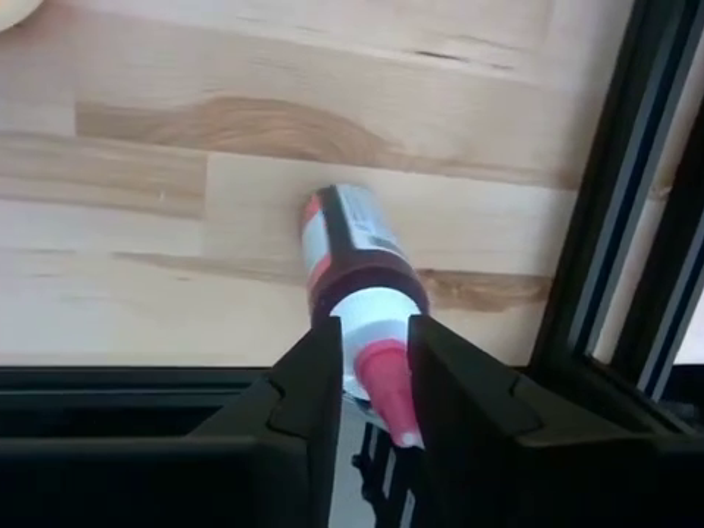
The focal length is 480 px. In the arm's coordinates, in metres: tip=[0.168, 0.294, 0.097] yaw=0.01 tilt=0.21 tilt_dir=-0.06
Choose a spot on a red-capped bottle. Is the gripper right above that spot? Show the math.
Red-capped bottle: at (349, 250)
Going straight down, the gripper lands at: (373, 321)
Offset right in the image ≈ 0.002 m
Offset up in the image ≈ 0.007 m
Image right, in the arm's axes = (cos(yaw), sin(yaw)) = (cos(0.01), sin(0.01)) = (1.000, 0.010)
Image up, in the arm's axes = (-sin(yaw), cos(yaw)) = (-0.010, 1.000)
Move = offset right × image right + offset up × image up = 0.002 × (1.000, 0.010) + 0.007 × (-0.010, 1.000) = (0.002, 0.007) m
Target = tip + move = (0.168, 0.294) + (0.002, 0.007) = (0.170, 0.301) m
Length of the move = √(0.002² + 0.007²) = 0.007 m
Lined up (within 0.02 m)? 0.007 < 0.02, so yes
